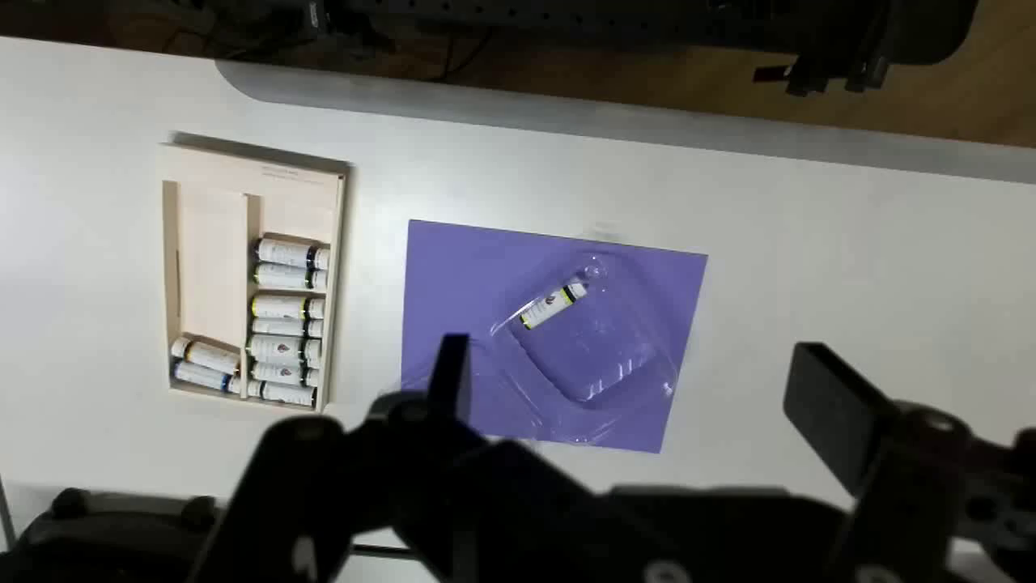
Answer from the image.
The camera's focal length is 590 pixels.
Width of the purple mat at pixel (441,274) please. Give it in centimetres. Around 32.9 centimetres, I'd say.
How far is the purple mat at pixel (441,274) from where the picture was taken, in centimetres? I'd estimate 66.0 centimetres.
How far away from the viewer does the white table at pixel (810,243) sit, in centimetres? Around 64.9 centimetres.
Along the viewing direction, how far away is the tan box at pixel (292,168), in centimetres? 59.8 centimetres.
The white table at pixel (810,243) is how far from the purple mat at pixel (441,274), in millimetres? Around 406 millimetres, point to point.
